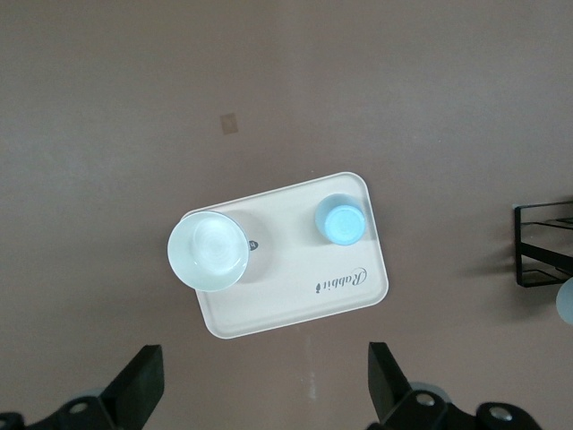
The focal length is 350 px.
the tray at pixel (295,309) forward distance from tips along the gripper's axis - 0.40 metres
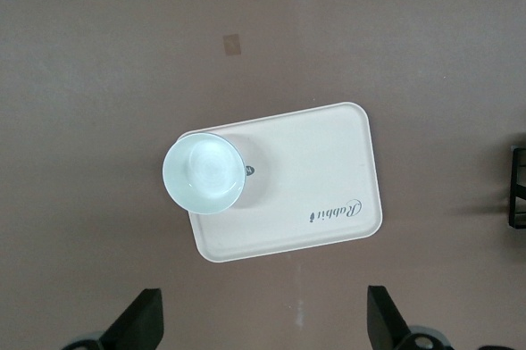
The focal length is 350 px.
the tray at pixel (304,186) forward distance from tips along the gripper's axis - 0.39 metres
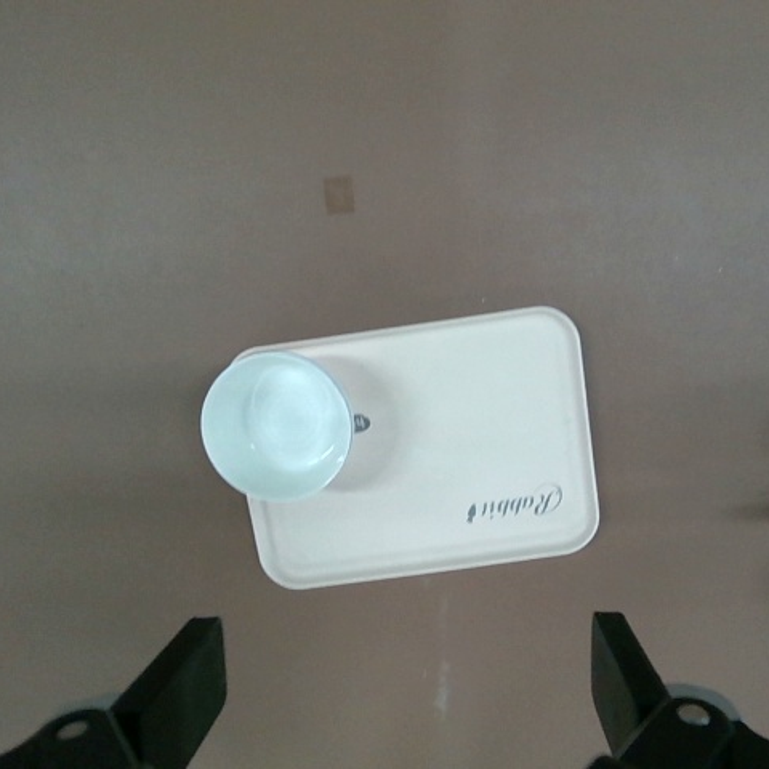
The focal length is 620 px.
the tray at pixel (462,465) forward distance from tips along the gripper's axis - 0.38 metres
